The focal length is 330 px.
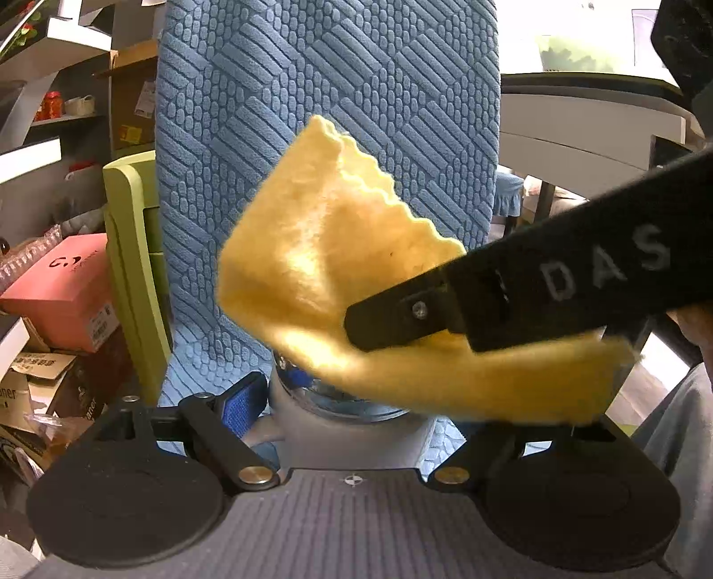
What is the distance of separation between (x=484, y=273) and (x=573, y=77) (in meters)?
0.514

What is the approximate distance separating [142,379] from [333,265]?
1.974 feet

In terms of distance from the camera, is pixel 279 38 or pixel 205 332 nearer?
pixel 279 38

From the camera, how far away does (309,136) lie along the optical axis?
0.109m

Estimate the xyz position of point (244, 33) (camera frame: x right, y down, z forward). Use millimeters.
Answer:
(-97, -235, 216)

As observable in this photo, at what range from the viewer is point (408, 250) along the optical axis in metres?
0.119

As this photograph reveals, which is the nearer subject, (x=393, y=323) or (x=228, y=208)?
(x=393, y=323)

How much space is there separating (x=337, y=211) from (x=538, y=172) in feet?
1.762

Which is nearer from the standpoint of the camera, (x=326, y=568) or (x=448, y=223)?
(x=326, y=568)

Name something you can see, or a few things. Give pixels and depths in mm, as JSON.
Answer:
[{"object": "pink box", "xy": [67, 290], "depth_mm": 453}, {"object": "container", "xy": [339, 414], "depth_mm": 108}, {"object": "blue textured cover", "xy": [330, 89], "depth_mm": 266}]

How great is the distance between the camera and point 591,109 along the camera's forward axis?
0.336 m

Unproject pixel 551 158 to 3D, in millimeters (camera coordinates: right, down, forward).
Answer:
(330, -234, 457)

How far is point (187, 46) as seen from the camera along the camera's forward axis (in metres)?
0.209

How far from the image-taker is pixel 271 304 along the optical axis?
0.419ft

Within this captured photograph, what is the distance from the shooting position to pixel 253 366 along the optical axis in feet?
0.978

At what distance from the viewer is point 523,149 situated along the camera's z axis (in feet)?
1.718

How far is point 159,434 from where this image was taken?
0.281 ft
